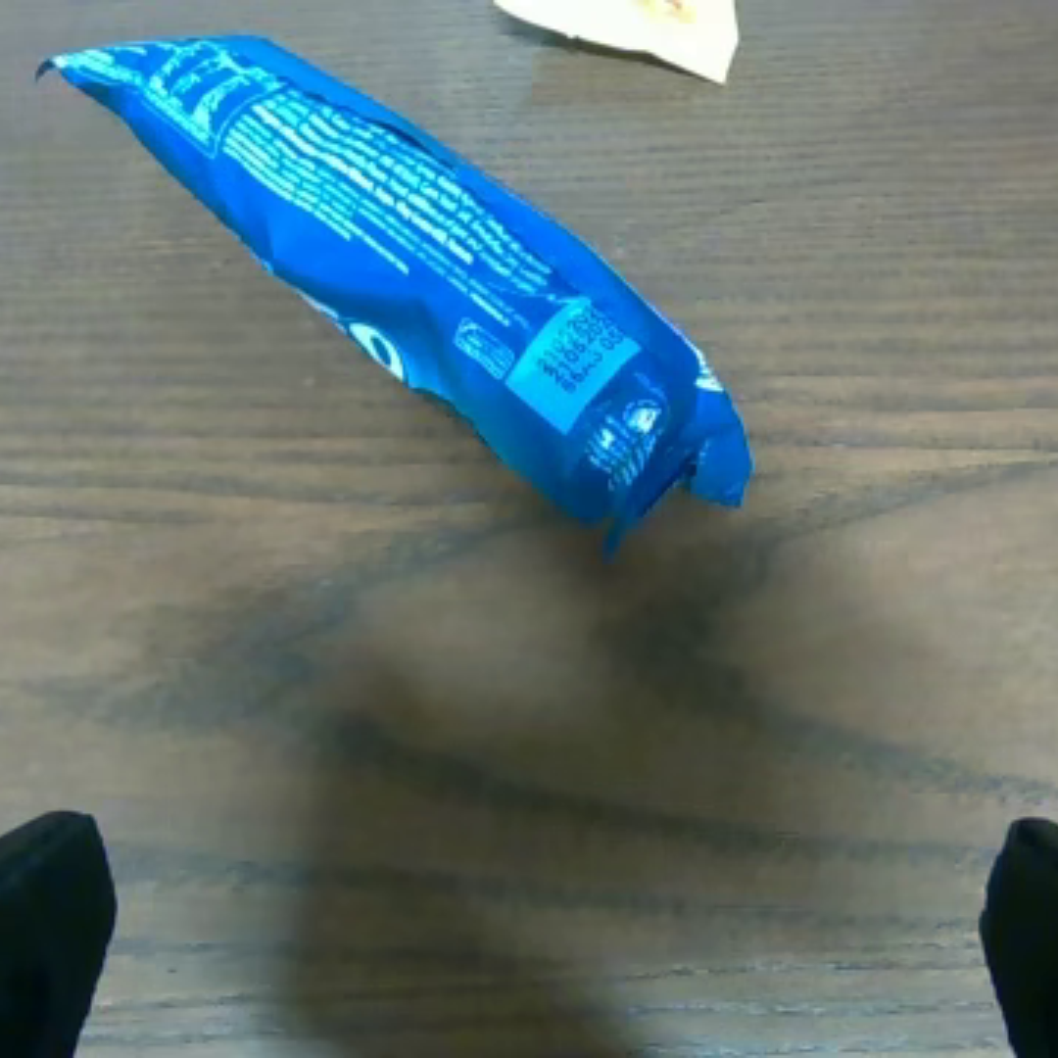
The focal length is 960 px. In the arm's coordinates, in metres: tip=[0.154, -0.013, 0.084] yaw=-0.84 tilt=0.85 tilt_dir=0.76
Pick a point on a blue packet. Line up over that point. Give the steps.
Blue packet: pixel (451, 277)
Spot straight below the gripper: (546, 897)
Offset right in the image ≈ -0.020 m
Offset up in the image ≈ 0.114 m
Image right, in the arm's axes = (cos(yaw), sin(yaw)) = (cos(-0.84), sin(-0.84)) = (0.667, -0.745)
Image up, in the arm's axes = (-sin(yaw), cos(yaw)) = (0.745, 0.667)
Move = offset right × image right + offset up × image up = -0.020 × (0.667, -0.745) + 0.114 × (0.745, 0.667) = (0.072, 0.091) m
Goal = tip + move = (0.154, -0.013) + (0.072, 0.091) = (0.226, 0.078) m
Length of the move = √(0.072² + 0.091²) = 0.116 m
Lined up before the move (within 0.02 m)? 0.116 ≥ 0.02, so no
